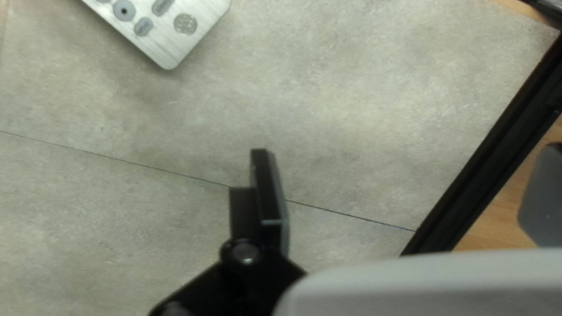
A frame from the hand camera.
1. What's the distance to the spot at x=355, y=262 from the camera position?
approx. 0.355 m
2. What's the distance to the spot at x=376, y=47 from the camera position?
approx. 0.263 m
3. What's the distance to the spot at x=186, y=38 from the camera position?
approx. 0.211 m
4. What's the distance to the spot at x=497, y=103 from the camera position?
approx. 0.300 m
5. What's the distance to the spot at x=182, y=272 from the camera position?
approx. 0.328 m
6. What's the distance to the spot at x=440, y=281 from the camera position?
approx. 0.081 m
